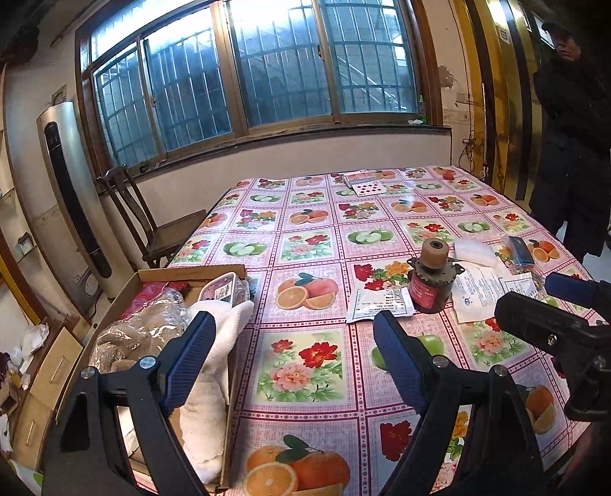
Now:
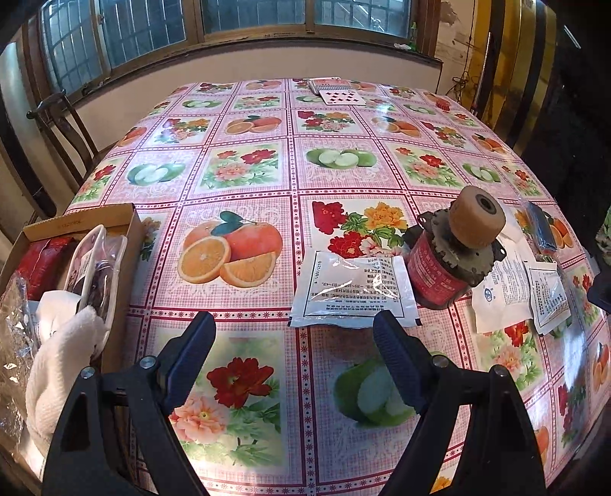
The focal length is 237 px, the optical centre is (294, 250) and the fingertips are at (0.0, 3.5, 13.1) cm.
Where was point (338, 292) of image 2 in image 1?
[370, 306]
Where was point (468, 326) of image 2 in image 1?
[454, 321]
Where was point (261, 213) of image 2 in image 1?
[324, 273]
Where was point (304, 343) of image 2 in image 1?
[353, 332]
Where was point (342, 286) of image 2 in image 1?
[372, 304]
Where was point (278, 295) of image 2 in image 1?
[338, 312]
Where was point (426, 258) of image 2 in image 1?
[415, 281]
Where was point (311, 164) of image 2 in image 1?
[351, 242]
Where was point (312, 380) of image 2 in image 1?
[359, 350]
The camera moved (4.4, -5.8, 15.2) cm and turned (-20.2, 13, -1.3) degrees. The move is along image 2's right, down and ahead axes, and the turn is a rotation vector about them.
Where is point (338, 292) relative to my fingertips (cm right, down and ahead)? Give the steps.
Same point in image 1: (370, 306)
Lens distortion: too large to triangulate
Depth by eye ≈ 17.1 cm
Right of the camera = (x − centre x) × depth / focal length = (338 − 294) × 17.1 / 237 = 3.2 cm
Down from the camera = (y − centre y) × depth / focal length = (292 − 250) × 17.1 / 237 = 3.0 cm
Offset = (right, down, depth) − fingertips = (3.2, 3.0, 17.1) − (0.0, 3.5, 13.1) = (3.2, -0.5, 4.0) cm
Would the fingertips close on that exact spot? no
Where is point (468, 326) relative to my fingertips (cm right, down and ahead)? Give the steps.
Same point in image 1: (454, 321)
Lens distortion: too large to triangulate
Depth by eye ≈ 15.1 cm
Right of the camera ≈ 14.6 cm
Down from the camera ≈ 6.3 cm
Offset = (right, down, depth) − fingertips = (14.6, 6.3, 15.1) − (0.0, 3.5, 13.1) = (14.6, 2.8, 2.0) cm
Would the fingertips close on that exact spot? no
